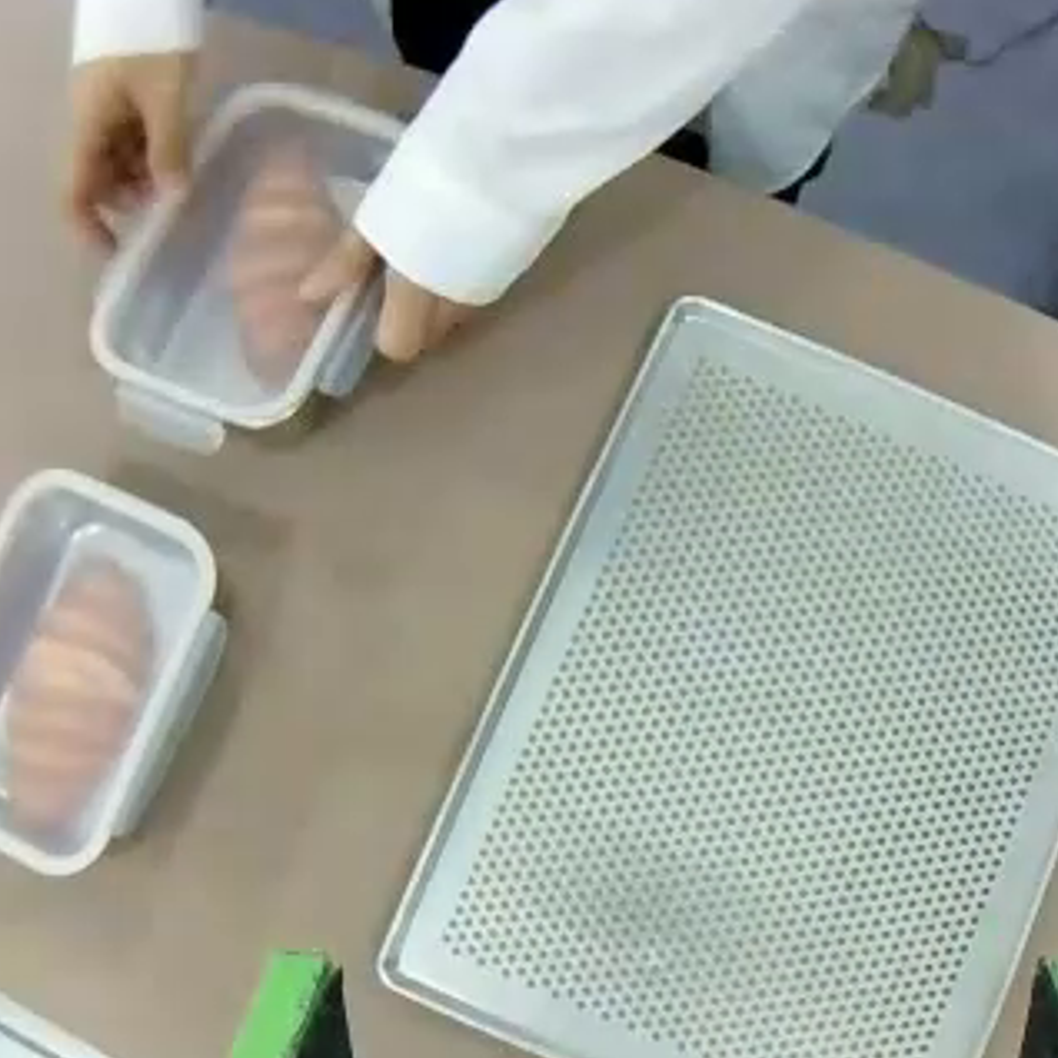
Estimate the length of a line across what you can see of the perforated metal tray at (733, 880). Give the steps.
Real size ≈ 30.8 cm
Edges: (520, 632), (1053, 859)
Apparent size = √((1053 - 520)² + (859 - 632)²) = 579 px
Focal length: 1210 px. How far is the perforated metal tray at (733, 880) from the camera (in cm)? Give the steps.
Depth = focal length · real size / apparent size = 1210 · 30.8 / 579 = 64.4 cm
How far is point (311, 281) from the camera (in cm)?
61.1
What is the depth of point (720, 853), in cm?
61.6
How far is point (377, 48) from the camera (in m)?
1.651
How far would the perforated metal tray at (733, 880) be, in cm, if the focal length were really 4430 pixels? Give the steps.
Depth = focal length · real size / apparent size = 4430 · 30.8 / 579 = 235.7 cm
